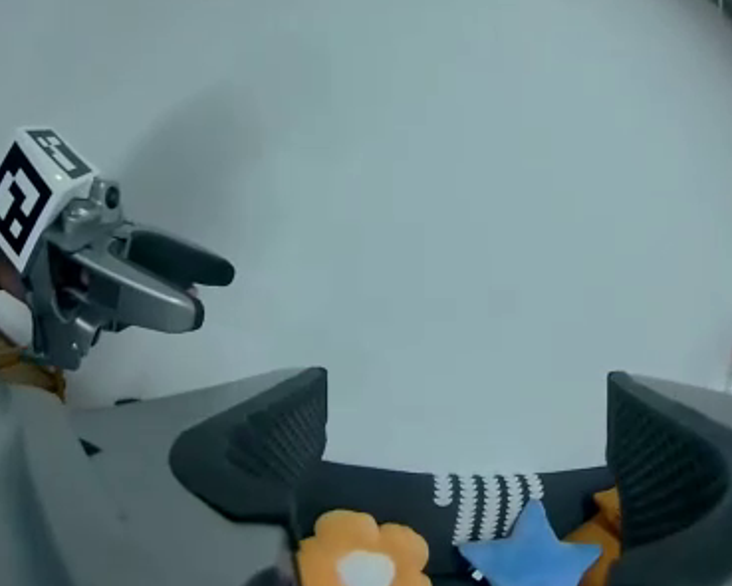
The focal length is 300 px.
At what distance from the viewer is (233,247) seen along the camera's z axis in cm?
70.2

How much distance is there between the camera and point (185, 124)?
0.662m

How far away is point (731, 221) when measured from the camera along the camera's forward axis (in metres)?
0.640

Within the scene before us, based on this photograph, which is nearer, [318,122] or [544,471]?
[318,122]

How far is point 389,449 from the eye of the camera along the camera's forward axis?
2.510 ft

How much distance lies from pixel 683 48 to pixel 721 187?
0.689 m

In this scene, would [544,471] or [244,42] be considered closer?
[244,42]

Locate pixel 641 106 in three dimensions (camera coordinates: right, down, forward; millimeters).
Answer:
(920, -616, 600)

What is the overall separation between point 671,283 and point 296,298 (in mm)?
1174

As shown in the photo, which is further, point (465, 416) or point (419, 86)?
point (465, 416)

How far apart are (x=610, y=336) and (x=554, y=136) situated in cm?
63.5

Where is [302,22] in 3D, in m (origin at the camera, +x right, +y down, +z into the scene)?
(-0.218, -0.677, 0.610)

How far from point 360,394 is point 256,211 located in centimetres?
48.5

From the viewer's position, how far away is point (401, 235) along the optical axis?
687 millimetres

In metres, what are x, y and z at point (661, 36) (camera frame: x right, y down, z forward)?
(1.167, -1.032, 0.535)

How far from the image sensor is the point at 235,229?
695mm

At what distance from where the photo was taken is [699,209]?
64.4 centimetres

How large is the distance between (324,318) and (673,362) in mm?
1183

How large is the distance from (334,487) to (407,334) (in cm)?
42.0

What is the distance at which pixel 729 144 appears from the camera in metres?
0.585

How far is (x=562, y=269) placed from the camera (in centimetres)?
69.0
